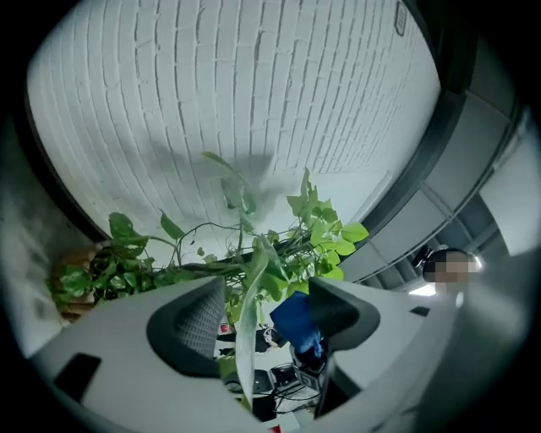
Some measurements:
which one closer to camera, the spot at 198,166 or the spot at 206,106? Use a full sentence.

Between the spot at 206,106 and the spot at 198,166, the nearer to the camera turns out to be the spot at 206,106.

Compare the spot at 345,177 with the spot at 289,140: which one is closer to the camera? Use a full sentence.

For the spot at 345,177 versus the spot at 289,140, closer to the camera is the spot at 289,140.

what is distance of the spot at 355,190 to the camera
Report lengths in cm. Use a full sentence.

From where the picture was taken, the spot at 355,190 is about 120.8 centimeters away.

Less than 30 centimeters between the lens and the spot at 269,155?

no

